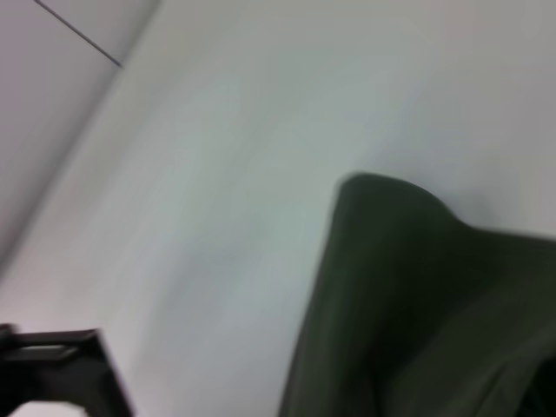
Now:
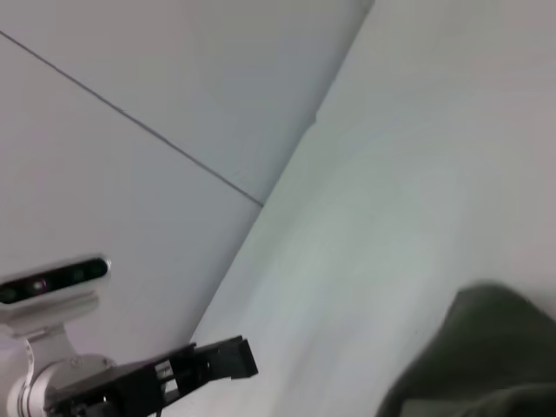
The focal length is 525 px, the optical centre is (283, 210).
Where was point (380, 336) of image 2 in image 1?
[283, 275]
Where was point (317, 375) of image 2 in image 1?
[196, 311]
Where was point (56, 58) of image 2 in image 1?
out of view
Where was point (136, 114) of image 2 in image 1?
out of view
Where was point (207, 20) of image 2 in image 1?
out of view
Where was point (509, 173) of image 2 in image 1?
[470, 85]
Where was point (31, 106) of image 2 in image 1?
out of view
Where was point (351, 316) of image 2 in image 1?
[244, 242]
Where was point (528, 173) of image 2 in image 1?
[497, 89]
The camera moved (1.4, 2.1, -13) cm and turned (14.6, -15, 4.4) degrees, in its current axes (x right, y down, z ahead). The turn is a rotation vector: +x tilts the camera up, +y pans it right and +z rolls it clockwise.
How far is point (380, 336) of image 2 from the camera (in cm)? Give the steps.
In image 1: (283, 275)
Lens distortion: small
Corrected for the turn = (283, 275) rotated by (-14.6, 15, -4.4) degrees = (441, 419)
Parallax in y = 419 - 336 = 83 px
Pixels from centre = 419 - 210 = 209 px
Depth = (focal length · move down - pixels from centre · move ahead) / parallax = (525 · 2.1 - 209 · (-13)) / 83 = (1102.5 - (-2717)) / 83 = 3819.5 / 83 = 46.0 cm
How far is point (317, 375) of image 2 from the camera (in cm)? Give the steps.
In image 1: (196, 311)
Lens distortion: small
Corrected for the turn = (196, 311) rotated by (-14.6, 15, -4.4) degrees = (348, 461)
Parallax in y = 461 - 375 = 86 px
Pixels from centre = 461 - 210 = 251 px
Depth = (focal length · move down - pixels from centre · move ahead) / parallax = (525 · 2.1 - 251 · (-13)) / 86 = (1102.5 - (-3263)) / 86 = 4365.5 / 86 = 50.8 cm
